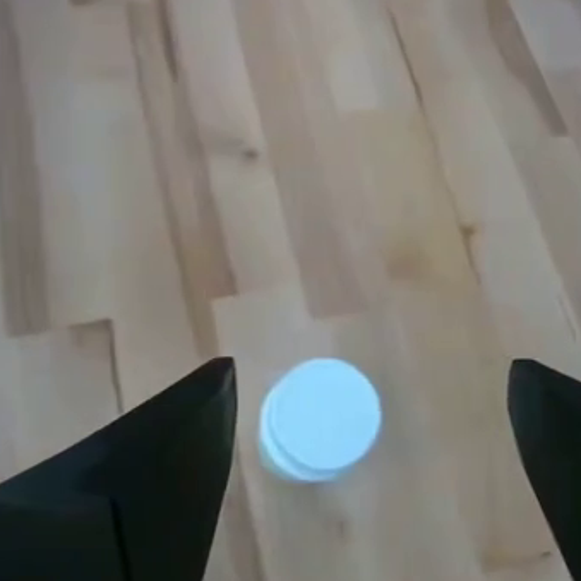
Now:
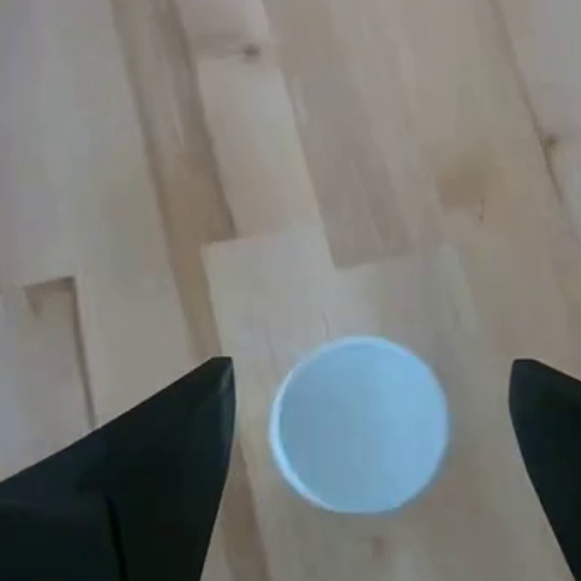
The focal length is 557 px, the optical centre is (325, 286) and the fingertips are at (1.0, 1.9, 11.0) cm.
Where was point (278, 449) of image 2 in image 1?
[268, 443]
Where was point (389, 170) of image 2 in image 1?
[351, 248]
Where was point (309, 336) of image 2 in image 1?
[290, 369]
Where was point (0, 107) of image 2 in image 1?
[55, 184]
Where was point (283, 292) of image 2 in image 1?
[272, 336]
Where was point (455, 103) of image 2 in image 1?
[400, 202]
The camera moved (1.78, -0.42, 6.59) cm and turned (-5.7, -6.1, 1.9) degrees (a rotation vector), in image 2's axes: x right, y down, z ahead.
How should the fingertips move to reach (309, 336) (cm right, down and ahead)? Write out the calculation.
In image 1: (290, 369)
Lens distortion: small
Without the rotation = (290, 369) rotated by (5.7, 6.1, -1.9) degrees = (351, 313)
Parallax in x = 351 - 309 = 42 px
Pixels from centre = 351 - 325 = 26 px
Depth = (focal length * move right - pixels from centre * move ahead) / parallax = (557 * 1.78 - 26 * 6.59) / 42 = (991.46 - 171.34) / 42 = 820.12 / 42 = 19.5 cm
Right of the camera = (x - centre x) * depth / focal length = (309 - 325) * 19.5 / 557 = -0.6 cm
Down from the camera = (y - centre y) * depth / focal length = (336 - 286) * 19.5 / 557 = 1.8 cm
From the fingertips = (right, down, depth) - fingertips = (-0.6, 1.8, 19.5) - (1.0, 1.9, 11.0) = (-1.6, -0.1, 8.5) cm
Between the fingers? no
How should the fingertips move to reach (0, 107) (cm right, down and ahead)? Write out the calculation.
In image 1: (55, 184)
Lens distortion: small
Without the rotation = (55, 184) rotated by (5.7, 6.1, -1.9) degrees = (116, 139)
Parallax in x = 116 - 0 = 116 px
Pixels from centre = 116 - 325 = -209 px
Depth = (focal length * move right - pixels from centre * move ahead) / parallax = (557 * 1.78 - (-209) * 6.59) / 116 = (991.46 - (-1377.31)) / 116 = 2368.77 / 116 = 20.4 cm
Right of the camera = (x - centre x) * depth / focal length = (0 - 325) * 20.4 / 557 = -11.9 cm
Down from the camera = (y - centre y) * depth / focal length = (107 - 286) * 20.4 / 557 = -6.6 cm
From the fingertips = (right, down, depth) - fingertips = (-11.9, -6.6, 20.4) - (1.0, 1.9, 11.0) = (-12.9, -8.5, 9.4) cm
Between the fingers? no
